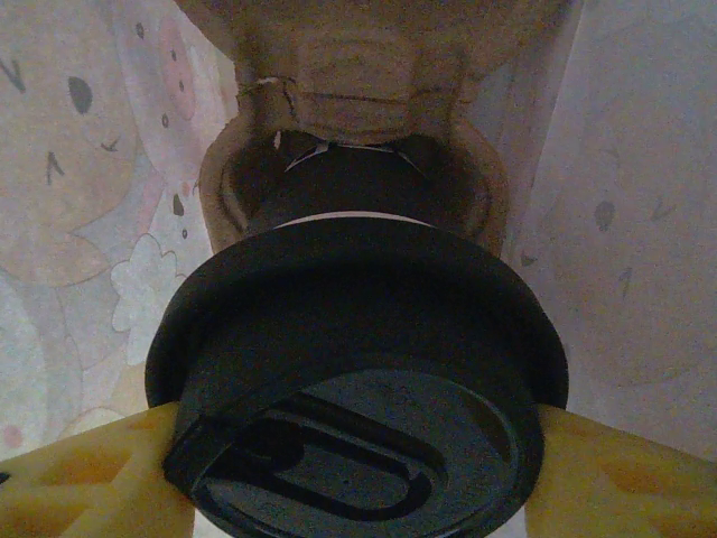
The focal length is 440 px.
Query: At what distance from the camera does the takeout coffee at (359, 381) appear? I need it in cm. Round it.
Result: ~7 centimetres
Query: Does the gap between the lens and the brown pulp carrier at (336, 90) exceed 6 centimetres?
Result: yes
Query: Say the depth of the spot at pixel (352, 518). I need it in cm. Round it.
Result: ~9 centimetres
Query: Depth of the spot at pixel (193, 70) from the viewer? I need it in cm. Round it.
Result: ~17 centimetres
